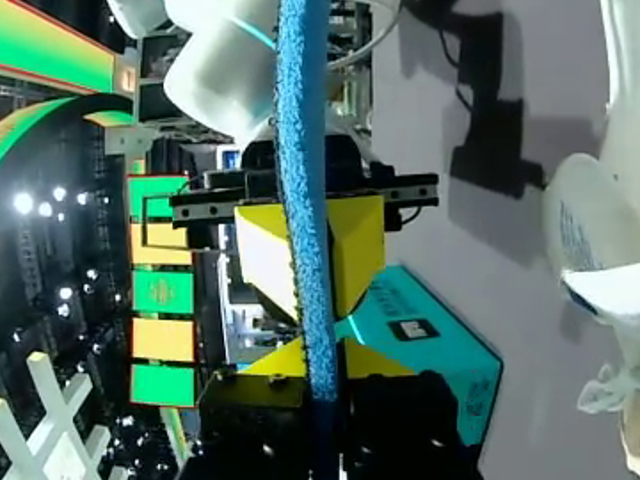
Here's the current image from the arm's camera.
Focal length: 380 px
When you look at this photo, can you tell me which of the two, pixel 150,146 or the insole at 308,132, is positioned farther away from the camera that took it?
=> Pixel 150,146.
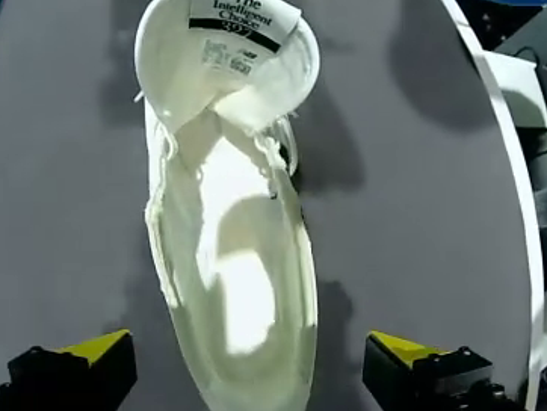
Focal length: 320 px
When you look at this photo, can you tell me which of the two, pixel 47,278 or pixel 369,114, is positioned farther away from the camera that took it?
=> Pixel 369,114.
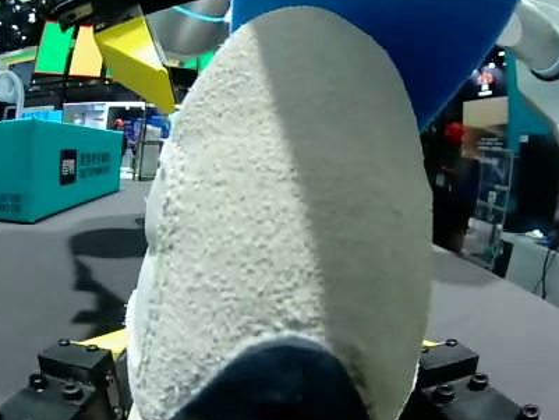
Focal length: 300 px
When you look at this photo, can you tell me which of the two, pixel 62,228 or pixel 105,201, is positioned farther away from the camera that took it?
=> Pixel 105,201.
